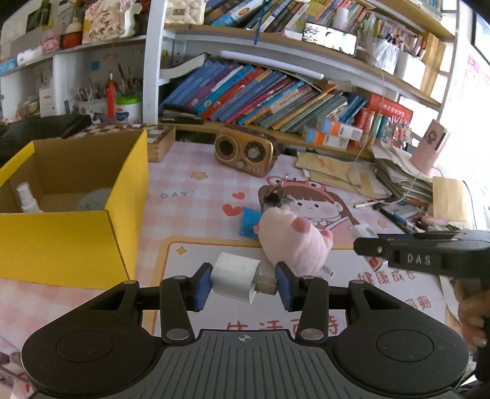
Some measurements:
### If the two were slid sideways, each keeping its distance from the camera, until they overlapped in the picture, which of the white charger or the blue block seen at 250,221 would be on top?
The white charger.

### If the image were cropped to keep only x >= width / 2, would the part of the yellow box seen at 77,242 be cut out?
Yes.

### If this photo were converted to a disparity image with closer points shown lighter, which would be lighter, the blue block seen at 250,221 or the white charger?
The white charger.

